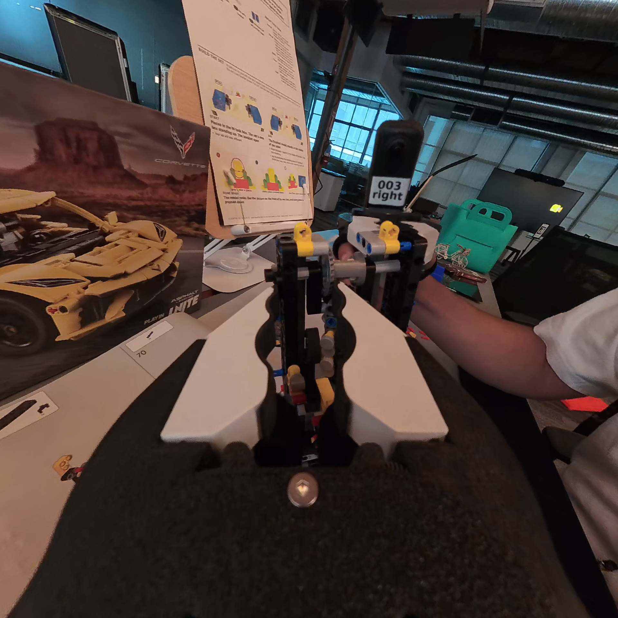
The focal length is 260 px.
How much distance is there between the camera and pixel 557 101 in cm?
431.1

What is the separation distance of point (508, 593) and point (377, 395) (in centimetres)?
4.0

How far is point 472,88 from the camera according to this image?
4763 mm

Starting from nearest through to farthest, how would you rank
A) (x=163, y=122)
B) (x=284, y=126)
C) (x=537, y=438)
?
(x=163, y=122)
(x=537, y=438)
(x=284, y=126)

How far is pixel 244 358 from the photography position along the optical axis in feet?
0.28

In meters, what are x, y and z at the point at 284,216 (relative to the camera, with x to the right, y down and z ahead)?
(-0.052, -0.194, 0.541)

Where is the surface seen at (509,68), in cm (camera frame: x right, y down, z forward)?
(306.0, -366.3, 395.3)

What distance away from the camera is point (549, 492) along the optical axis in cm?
29.5

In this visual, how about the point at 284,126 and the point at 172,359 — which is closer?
the point at 172,359

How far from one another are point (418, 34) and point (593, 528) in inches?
42.34

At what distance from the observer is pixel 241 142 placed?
0.43 metres

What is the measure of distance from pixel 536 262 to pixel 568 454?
118.7 centimetres

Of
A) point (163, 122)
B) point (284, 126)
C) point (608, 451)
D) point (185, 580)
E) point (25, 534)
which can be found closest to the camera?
point (185, 580)

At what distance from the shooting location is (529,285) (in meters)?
1.26

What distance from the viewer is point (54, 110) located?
19.3 centimetres

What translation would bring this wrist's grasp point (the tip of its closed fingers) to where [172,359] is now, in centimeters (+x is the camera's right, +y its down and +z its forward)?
(-16.6, 7.5, 16.1)

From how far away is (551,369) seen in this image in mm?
361

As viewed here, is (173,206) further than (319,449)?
Yes

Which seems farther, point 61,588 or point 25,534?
point 25,534

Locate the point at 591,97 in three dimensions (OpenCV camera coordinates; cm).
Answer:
(414.7, -310.3, 380.7)

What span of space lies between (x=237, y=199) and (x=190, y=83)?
6.00 inches

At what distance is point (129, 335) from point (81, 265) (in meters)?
0.11

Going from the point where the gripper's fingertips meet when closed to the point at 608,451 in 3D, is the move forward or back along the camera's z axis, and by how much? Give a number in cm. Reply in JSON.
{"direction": "forward", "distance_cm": 13.1}

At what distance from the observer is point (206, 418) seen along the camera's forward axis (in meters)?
0.07

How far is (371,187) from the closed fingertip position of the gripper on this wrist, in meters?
0.19

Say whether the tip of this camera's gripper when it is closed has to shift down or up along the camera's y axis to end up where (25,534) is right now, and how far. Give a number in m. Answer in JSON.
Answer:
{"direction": "down", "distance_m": 0.167}

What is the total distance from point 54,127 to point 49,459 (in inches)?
10.30
